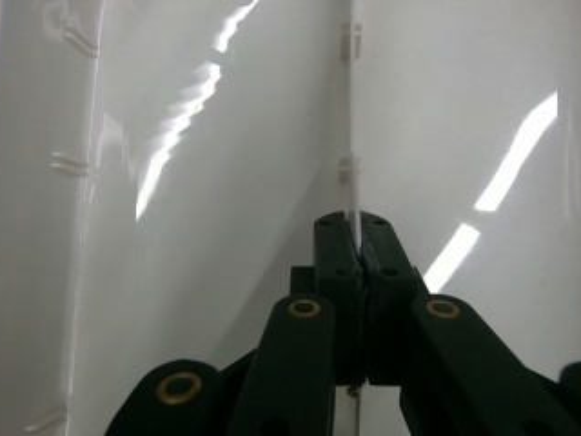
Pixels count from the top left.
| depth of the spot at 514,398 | 2.0in |
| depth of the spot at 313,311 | 2.9in |
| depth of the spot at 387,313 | 3.2in |
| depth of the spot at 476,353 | 2.4in |
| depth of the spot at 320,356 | 2.4in |
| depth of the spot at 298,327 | 2.7in |
